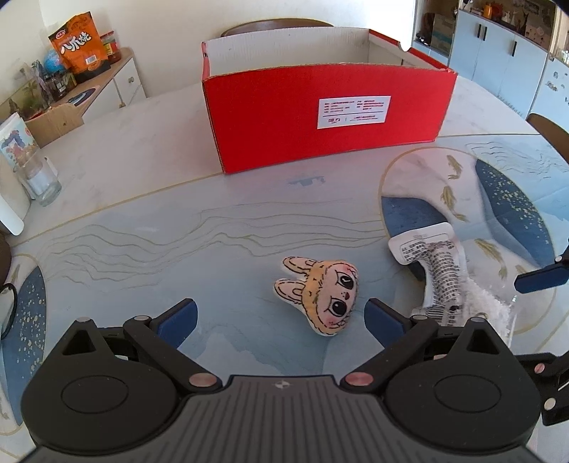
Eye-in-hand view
Operator: How far do you reckon the open red box at 327,110 is from the spot at 233,9?
Robot: Roughly 90.8 cm.
Operator: I want to know how far the open red box at 327,110 is from the camera.
Robot: Estimated at 22.9 cm.
Operator: Not the pixel distance, the real one: how far is the spot at 297,79 from the spot at 502,266?
Robot: I'd say 25.6 cm.
